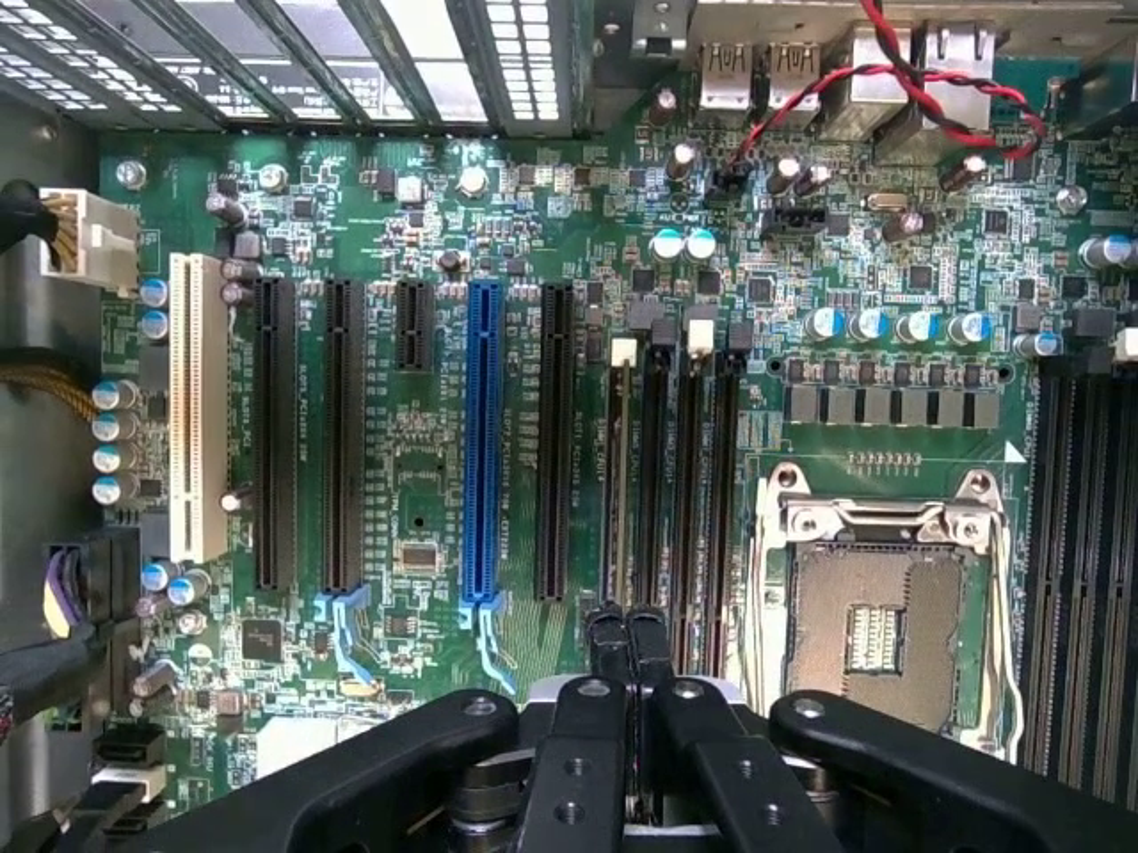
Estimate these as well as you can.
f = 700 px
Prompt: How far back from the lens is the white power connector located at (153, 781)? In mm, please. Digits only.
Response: 209

